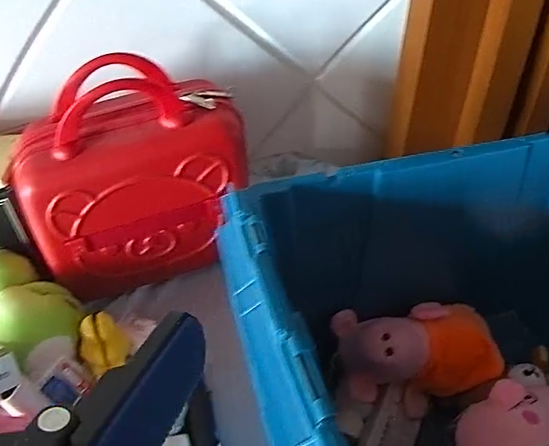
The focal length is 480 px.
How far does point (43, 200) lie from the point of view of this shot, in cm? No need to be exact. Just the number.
51
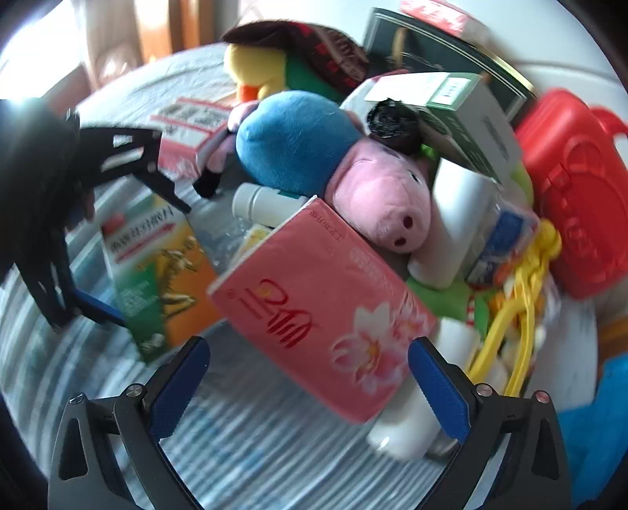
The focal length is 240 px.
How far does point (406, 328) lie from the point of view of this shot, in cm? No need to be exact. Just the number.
13
